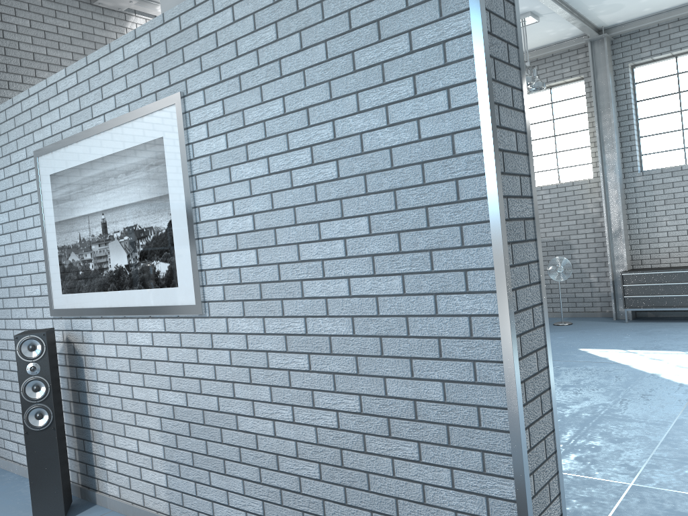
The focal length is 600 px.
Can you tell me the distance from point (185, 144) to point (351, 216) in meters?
0.99

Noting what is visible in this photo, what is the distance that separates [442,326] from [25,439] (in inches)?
99.2

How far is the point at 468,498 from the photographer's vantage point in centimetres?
193

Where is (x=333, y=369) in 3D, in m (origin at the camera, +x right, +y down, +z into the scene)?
(-0.04, 0.42, 2.25)

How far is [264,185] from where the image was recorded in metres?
2.41

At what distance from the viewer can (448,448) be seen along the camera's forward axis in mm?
1960

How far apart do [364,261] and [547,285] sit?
764 cm

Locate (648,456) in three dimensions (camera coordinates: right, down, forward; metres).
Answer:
(1.72, 1.12, 3.37)

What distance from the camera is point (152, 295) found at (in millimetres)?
2939

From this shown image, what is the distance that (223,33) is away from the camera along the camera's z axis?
250cm

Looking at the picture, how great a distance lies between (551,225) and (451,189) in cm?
766

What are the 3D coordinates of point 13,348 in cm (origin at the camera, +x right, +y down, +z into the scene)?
(-225, 61, 405)

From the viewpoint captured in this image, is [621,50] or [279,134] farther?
[621,50]

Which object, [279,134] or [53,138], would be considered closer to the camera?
[279,134]

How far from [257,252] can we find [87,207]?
1354mm

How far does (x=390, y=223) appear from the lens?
204 centimetres

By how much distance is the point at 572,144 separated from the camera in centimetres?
892

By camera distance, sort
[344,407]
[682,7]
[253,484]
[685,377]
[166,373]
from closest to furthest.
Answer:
[344,407] → [253,484] → [166,373] → [685,377] → [682,7]

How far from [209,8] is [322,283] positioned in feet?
4.24

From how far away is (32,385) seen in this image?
10.6 feet

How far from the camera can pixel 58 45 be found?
5386 millimetres

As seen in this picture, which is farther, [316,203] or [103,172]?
[103,172]

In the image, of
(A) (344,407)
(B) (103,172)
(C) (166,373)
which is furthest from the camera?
(B) (103,172)
